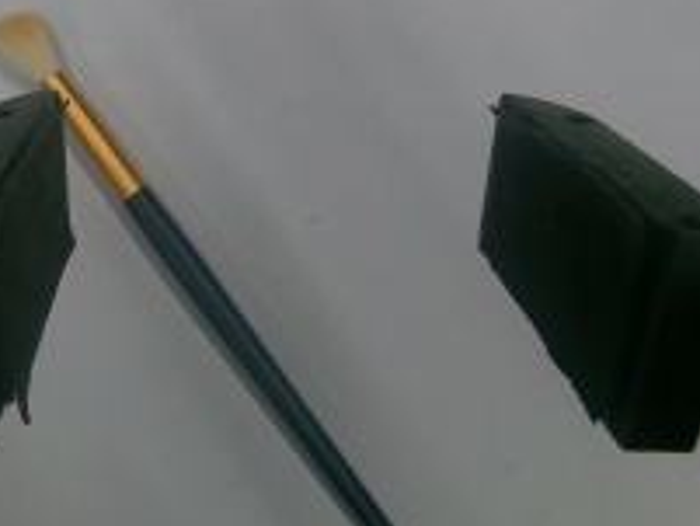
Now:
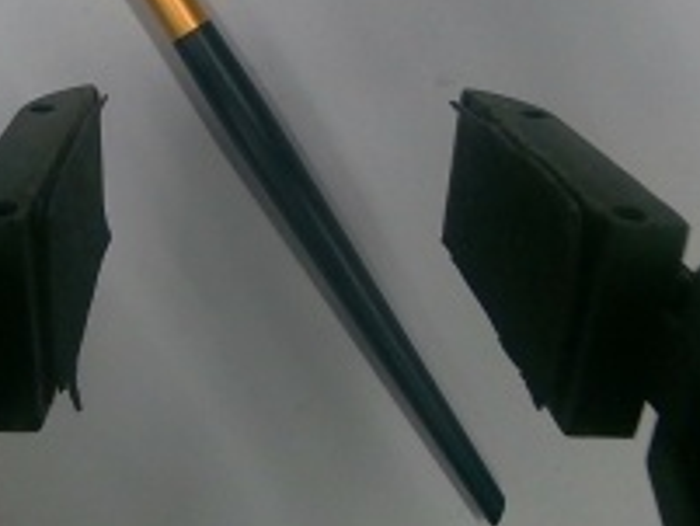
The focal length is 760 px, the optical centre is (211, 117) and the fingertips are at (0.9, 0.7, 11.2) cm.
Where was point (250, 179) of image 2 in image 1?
[182, 297]
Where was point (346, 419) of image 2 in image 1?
[278, 490]
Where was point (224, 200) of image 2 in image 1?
[164, 313]
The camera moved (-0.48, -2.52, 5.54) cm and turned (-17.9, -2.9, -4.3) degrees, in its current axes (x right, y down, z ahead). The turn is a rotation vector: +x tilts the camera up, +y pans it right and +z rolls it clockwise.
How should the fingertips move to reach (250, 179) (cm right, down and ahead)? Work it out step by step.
Match in image 1: (182, 297)
Lens distortion: small
Corrected for the turn = (182, 297) rotated by (17.9, 2.9, 4.3) degrees = (217, 55)
Parallax in y = 55 − 179 = -124 px
Pixels from centre = 55 − 117 = -62 px
Depth = (focal length × move down − pixels from centre × move ahead) ÷ parallax = (760 × (-2.52) − (-62) × 5.54) ÷ (-124) = (-1915.2 − (-343.48)) ÷ (-124) = -1571.72 ÷ (-124) = 12.7 cm
Right of the camera = (x − centre x) × depth ÷ focal length = (250 − 211) × 12.7 ÷ 760 = 0.7 cm
Down from the camera = (y − centre y) × depth ÷ focal length = (179 − 117) × 12.7 ÷ 760 = 1.0 cm
From the fingertips = (right, down, depth) − fingertips = (0.7, 1.0, 12.7) − (0.9, 0.7, 11.2) = (-0.2, 0.3, 1.5) cm
Is that point where the fingertips would close? maybe
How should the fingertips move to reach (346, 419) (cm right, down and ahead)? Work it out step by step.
Match in image 1: (278, 490)
Lens distortion: small
Corrected for the turn = (278, 490) rotated by (17.9, 2.9, 4.3) degrees = (292, 233)
Parallax in y = 233 − 419 = -186 px
Pixels from centre = 233 − 117 = 116 px
Depth = (focal length × move down − pixels from centre × move ahead) ÷ parallax = (760 × (-2.52) − 116 × 5.54) ÷ (-186) = (-1915.2 − 642.64) ÷ (-186) = -2557.84 ÷ (-186) = 13.8 cm
Right of the camera = (x − centre x) × depth ÷ focal length = (346 − 211) × 13.8 ÷ 760 = 2.5 cm
Down from the camera = (y − centre y) × depth ÷ focal length = (419 − 117) × 13.8 ÷ 760 = 5.5 cm
From the fingertips = (right, down, depth) − fingertips = (2.5, 5.5, 13.8) − (0.9, 0.7, 11.2) = (1.6, 4.8, 2.6) cm
Is that point where the fingertips would close? no
